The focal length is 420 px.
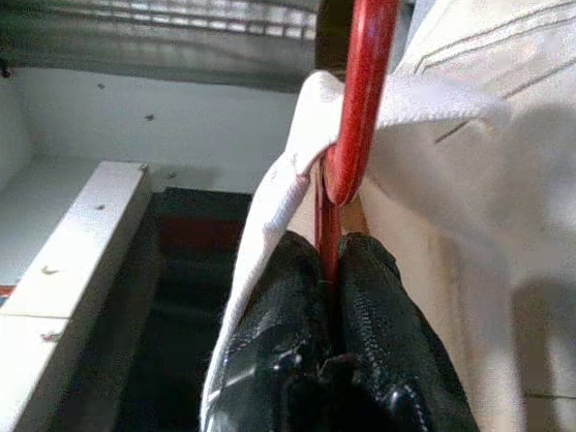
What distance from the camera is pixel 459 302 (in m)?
0.117

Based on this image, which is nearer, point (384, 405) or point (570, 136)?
point (384, 405)

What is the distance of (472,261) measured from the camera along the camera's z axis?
116mm

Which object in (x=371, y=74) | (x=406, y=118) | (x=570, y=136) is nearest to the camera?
(x=371, y=74)

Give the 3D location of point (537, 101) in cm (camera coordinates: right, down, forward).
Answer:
(7.5, -3.5, 12.6)

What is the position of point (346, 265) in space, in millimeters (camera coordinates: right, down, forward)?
(11, 9, 78)

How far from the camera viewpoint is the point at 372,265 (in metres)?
0.076

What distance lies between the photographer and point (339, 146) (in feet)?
0.207

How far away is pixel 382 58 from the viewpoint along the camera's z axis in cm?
5.4

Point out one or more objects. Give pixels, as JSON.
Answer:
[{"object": "red hanger", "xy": [363, 84]}]

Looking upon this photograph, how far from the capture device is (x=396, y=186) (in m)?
0.123

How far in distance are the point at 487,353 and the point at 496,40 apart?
0.354ft

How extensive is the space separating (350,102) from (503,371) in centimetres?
8.7

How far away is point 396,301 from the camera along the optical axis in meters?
0.069

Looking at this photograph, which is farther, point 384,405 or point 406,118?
point 406,118

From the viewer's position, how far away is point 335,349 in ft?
0.232
